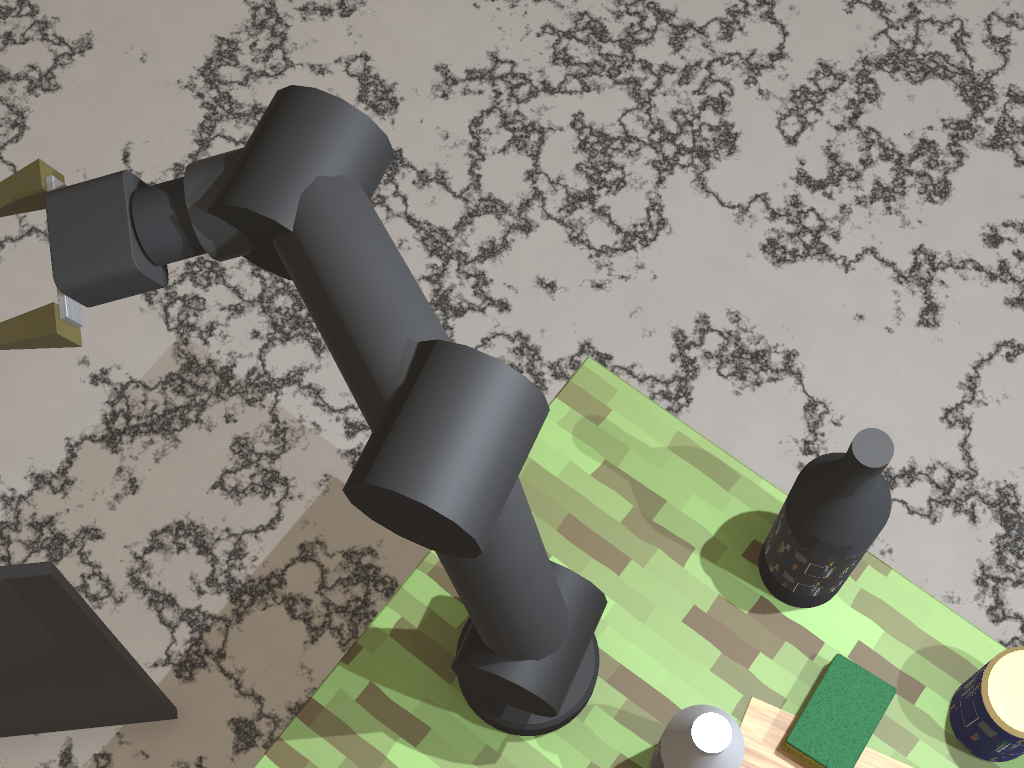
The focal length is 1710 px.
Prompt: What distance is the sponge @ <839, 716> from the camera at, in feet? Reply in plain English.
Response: Maybe 4.6ft.

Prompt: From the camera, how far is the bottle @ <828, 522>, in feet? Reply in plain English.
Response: It's about 4.2ft away.

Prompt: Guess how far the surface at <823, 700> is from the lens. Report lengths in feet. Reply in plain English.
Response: Somewhere near 4.6ft.

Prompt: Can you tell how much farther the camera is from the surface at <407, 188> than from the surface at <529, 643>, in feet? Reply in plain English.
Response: It's 4.7ft deeper.

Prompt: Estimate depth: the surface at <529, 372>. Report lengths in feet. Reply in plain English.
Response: 8.4ft from the camera.

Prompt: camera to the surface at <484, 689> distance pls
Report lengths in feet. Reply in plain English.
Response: Roughly 4.5ft from the viewpoint.

